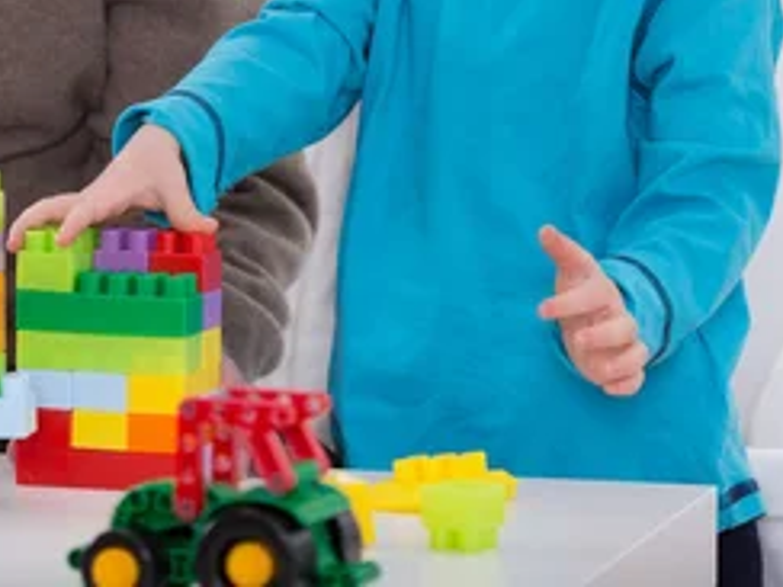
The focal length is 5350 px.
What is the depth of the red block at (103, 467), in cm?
250.2
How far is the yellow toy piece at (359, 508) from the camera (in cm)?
238.7
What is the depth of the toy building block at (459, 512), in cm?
234.4
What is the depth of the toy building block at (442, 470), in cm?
240.3
